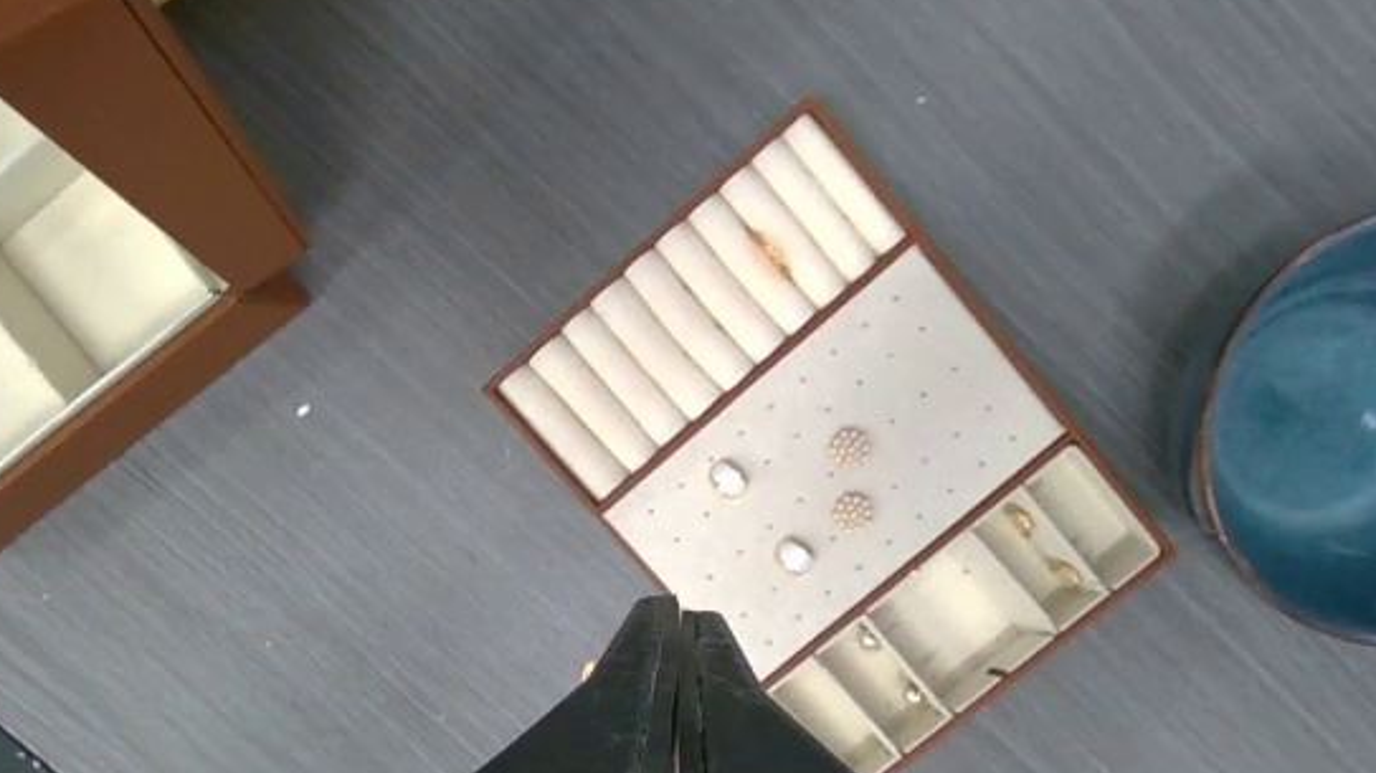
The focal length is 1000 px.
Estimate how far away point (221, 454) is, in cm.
38.9
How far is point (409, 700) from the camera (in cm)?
40.5
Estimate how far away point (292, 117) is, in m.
0.367
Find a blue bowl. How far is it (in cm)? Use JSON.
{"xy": [1346, 444], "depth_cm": 36.7}
